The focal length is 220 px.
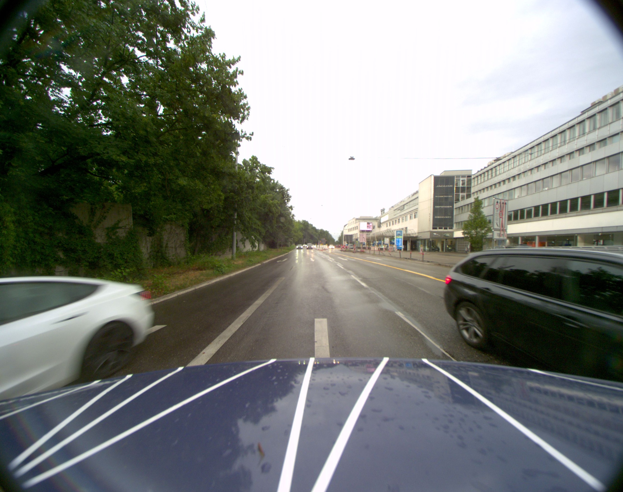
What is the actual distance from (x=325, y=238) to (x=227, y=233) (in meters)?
58.7

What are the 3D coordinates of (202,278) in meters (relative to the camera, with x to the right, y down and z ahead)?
(-5.27, 1.44, 10.43)

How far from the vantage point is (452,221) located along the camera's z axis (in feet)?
175

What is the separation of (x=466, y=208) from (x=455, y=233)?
6.46m

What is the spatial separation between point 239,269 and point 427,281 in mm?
10539

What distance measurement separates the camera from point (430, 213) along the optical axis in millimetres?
54534

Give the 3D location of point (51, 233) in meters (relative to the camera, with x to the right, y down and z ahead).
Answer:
(-8.41, -0.48, 7.03)

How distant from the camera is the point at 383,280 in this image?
9.76 m

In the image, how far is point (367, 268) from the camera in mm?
14495

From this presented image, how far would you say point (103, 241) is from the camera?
828cm

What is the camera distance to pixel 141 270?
29.4 ft

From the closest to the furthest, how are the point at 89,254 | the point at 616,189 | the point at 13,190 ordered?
the point at 13,190 < the point at 89,254 < the point at 616,189

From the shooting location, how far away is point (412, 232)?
61733 mm

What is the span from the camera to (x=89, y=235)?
26.0ft

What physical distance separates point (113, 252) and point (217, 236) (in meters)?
10.7

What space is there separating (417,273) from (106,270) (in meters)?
13.6

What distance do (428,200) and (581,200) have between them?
100.0 ft

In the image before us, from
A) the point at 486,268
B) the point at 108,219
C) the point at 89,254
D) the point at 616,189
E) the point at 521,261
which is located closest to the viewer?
the point at 521,261

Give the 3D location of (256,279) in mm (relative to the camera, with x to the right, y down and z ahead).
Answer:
(-2873, 1598, 11120)

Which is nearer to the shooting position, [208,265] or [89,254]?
[89,254]

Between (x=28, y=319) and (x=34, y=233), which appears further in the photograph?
(x=34, y=233)

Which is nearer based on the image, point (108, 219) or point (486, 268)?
point (486, 268)

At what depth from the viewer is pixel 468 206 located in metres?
48.1
